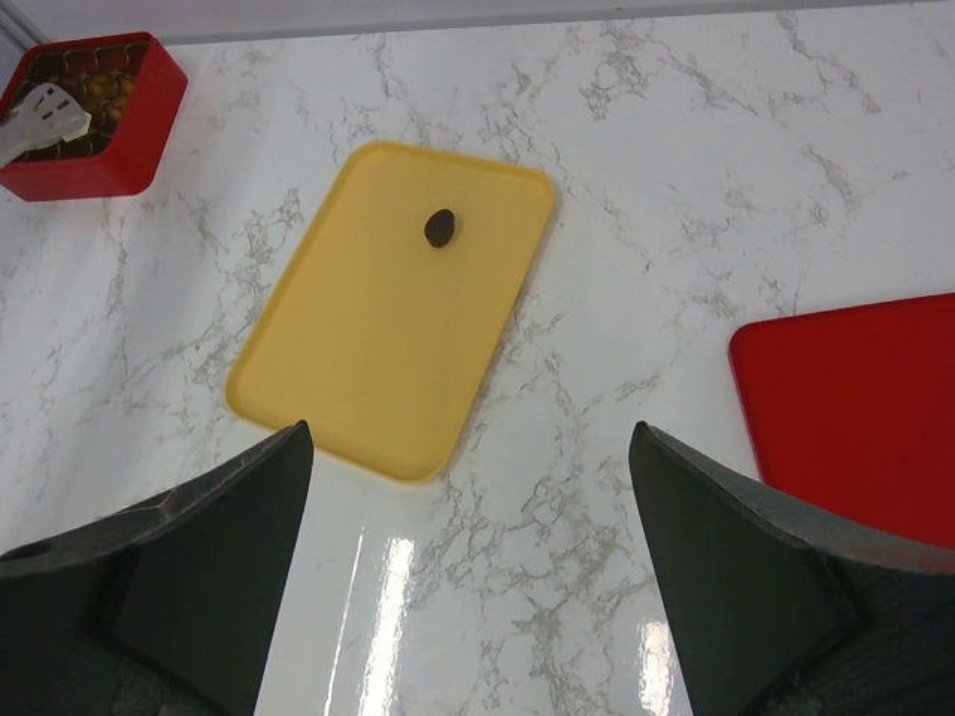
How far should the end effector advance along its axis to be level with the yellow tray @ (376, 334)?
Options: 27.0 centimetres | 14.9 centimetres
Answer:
27.0 centimetres
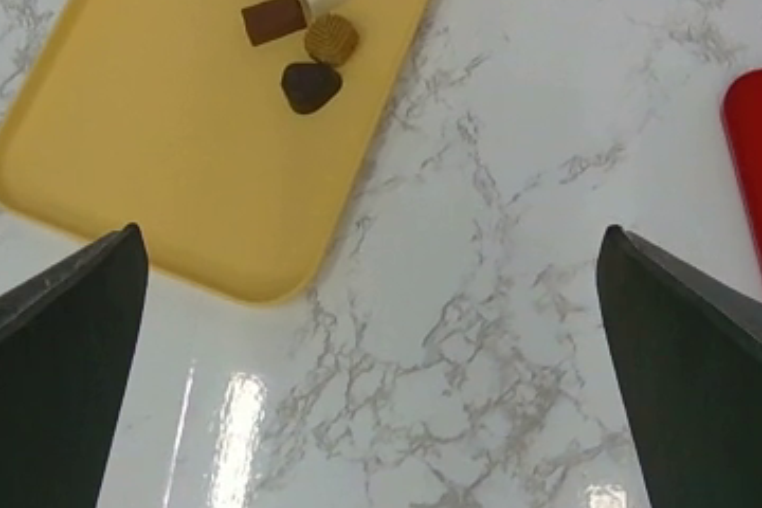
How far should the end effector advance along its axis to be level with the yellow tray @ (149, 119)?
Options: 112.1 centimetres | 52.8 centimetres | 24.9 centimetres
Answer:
24.9 centimetres
